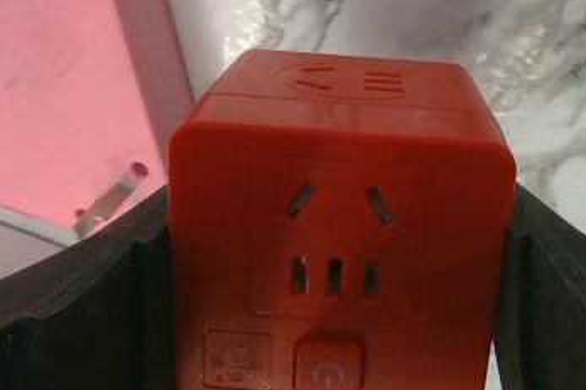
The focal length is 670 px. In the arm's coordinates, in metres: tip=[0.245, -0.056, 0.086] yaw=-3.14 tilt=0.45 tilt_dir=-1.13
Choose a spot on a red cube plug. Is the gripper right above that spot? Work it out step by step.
Red cube plug: pixel (343, 184)
Where the gripper would land: (342, 195)
Error right in the picture ≈ 0.009 m
Error up in the picture ≈ 0.024 m
Picture right, in the arm's axes = (cos(yaw), sin(yaw)) = (cos(-3.14), sin(-3.14)) = (-1.000, -0.002)
Picture up, in the arm's axes = (-sin(yaw), cos(yaw)) = (0.002, -1.000)
Move = error right × picture right + error up × picture up = 0.009 × (-1.000, -0.002) + 0.024 × (0.002, -1.000) = (-0.009, -0.024) m
New position = tip + move = (0.245, -0.056) + (-0.009, -0.024) = (0.236, -0.080) m
Distance to move = √((-0.009)² + (-0.024)²) = 0.026 m
Lined up (within 0.02 m)? 0.026 ≥ 0.02, so no
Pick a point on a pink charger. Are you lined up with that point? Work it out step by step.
Pink charger: pixel (21, 83)
Where the gripper would land: (342, 195)
Error right in the picture ≈ -0.114 m
Error up in the picture ≈ -0.001 m
Picture right, in the arm's axes = (cos(yaw), sin(yaw)) = (cos(-3.14), sin(-3.14)) = (-1.000, -0.002)
Picture up, in the arm's axes = (-sin(yaw), cos(yaw)) = (0.002, -1.000)
Move = error right × picture right + error up × picture up = -0.114 × (-1.000, -0.002) + (-0.001) × (0.002, -1.000) = (0.114, 0.001) m
New position = tip + move = (0.245, -0.056) + (0.114, 0.001) = (0.359, -0.055) m
Distance to move = √(0.114² + 0.001²) = 0.114 m
Lined up (within 0.02 m)? 0.114 ≥ 0.02, so no
